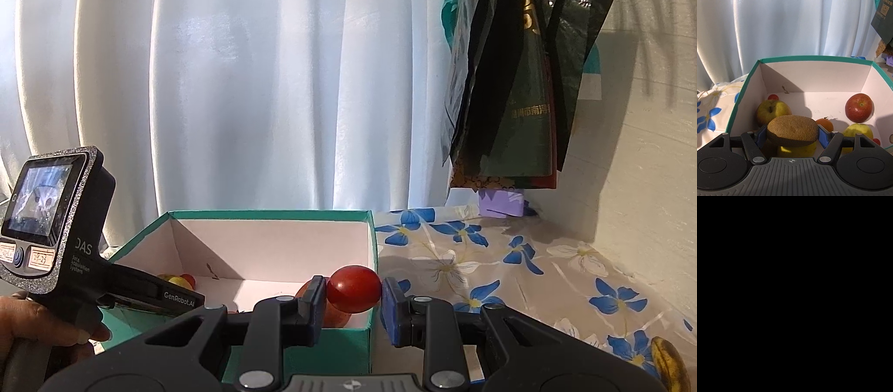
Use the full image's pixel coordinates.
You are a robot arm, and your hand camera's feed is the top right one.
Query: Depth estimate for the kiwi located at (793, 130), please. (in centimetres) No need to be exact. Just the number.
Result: 12
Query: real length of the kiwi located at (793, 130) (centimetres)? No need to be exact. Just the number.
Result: 6
